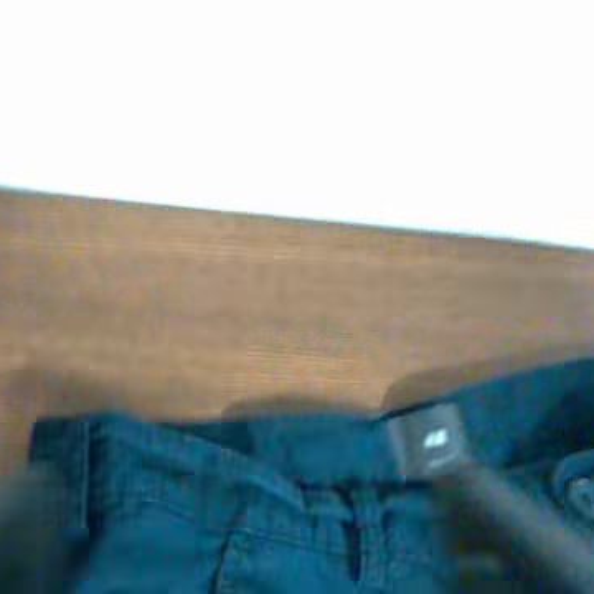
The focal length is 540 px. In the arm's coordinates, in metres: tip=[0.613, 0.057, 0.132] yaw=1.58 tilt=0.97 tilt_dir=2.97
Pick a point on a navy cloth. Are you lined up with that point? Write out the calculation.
Navy cloth: at (264, 504)
Spot straight below the gripper: (160, 538)
Offset right in the picture: about 0.041 m
Offset up in the picture: about 0.015 m
Picture right, in the arm's axes = (cos(yaw), sin(yaw)) = (cos(1.58), sin(1.58)) = (-0.009, 1.000)
Picture up, in the arm's axes = (-sin(yaw), cos(yaw)) = (-1.000, -0.009)
Move = offset right * picture right + offset up * picture up = 0.041 * (-0.009, 1.000) + 0.015 * (-1.000, -0.009) = (-0.015, 0.041) m
Target = tip + move = (0.613, 0.057) + (-0.015, 0.041) = (0.598, 0.098) m
Distance to move = sqrt((-0.015)^2 + 0.041^2) = 0.044 m
Lined up (within 0.02 m)? 0.044 >= 0.02, so no
